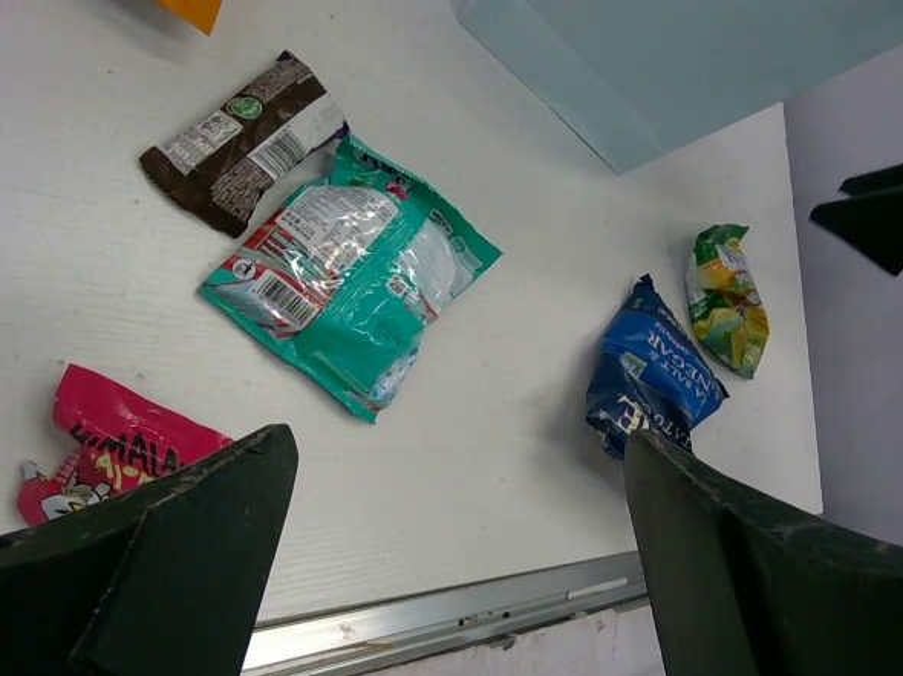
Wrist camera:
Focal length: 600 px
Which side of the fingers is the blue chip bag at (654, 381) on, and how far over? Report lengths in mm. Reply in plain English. For the blue chip bag at (654, 381): 150 mm right.
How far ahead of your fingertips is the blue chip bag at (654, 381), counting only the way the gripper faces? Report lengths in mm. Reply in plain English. Close to 229 mm.
